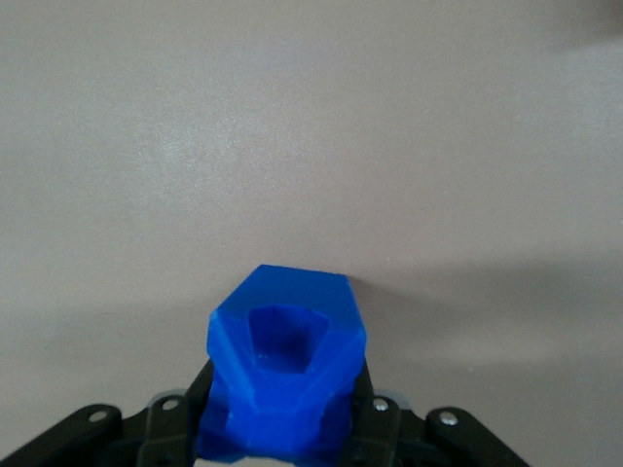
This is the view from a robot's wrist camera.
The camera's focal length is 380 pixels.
The surface at <144, 345> or the surface at <508, 44>: which one is farther away from the camera?
the surface at <144, 345>
The surface at <18, 184> or the surface at <323, 387>: which one is farther away from the camera?
the surface at <18, 184>
Estimate the camera's range to the surface at <46, 234>. Round it.
21 centimeters
How far is the surface at <52, 230> from me, looking through this camera? Round it.
21 centimeters
